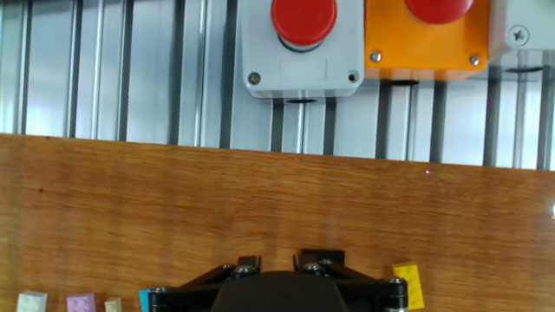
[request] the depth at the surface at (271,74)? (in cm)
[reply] 23 cm
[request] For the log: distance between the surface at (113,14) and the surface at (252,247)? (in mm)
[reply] 210 mm
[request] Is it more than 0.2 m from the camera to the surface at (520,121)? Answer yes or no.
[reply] yes
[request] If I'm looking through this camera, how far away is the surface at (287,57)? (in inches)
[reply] 9 in
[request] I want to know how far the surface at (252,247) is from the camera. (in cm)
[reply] 30 cm
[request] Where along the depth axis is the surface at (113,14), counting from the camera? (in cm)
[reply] 30 cm
